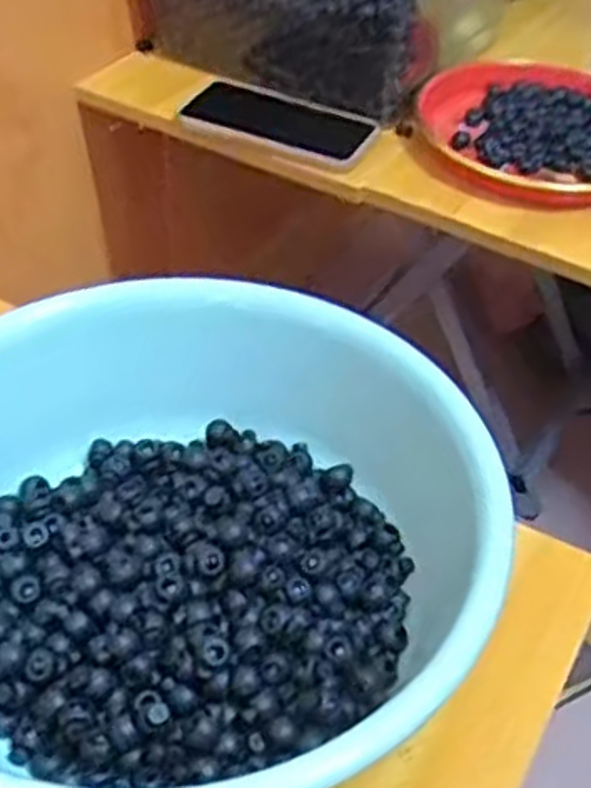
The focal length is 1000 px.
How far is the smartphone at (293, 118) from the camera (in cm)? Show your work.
Edge pixels: (190, 99), (367, 149)
Physical span across the view ≈ 15.7 cm
Span in the image = √((367 − 190)² + (149 − 99)²) = 184 px
Depth = focal length × physical span ÷ span in the image = 1000 × 15.7 ÷ 184 = 85.3 cm
